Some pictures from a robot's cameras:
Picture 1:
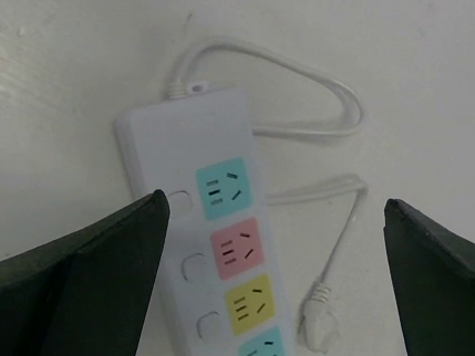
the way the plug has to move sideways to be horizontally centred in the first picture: left.
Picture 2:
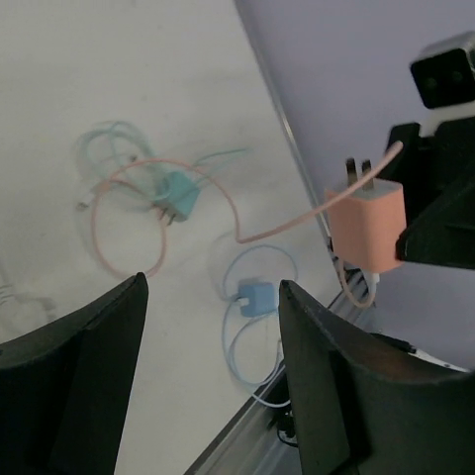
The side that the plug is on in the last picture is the right.
